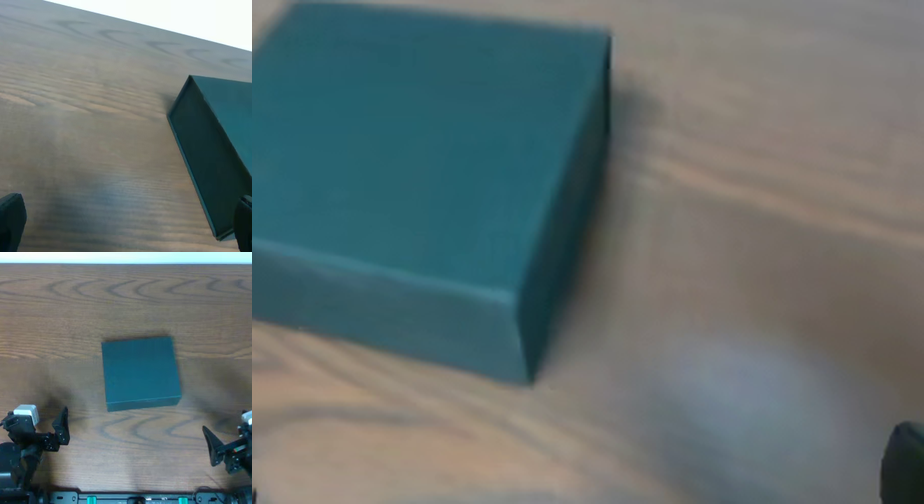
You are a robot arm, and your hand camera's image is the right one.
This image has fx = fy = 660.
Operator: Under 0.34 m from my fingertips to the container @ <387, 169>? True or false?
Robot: true
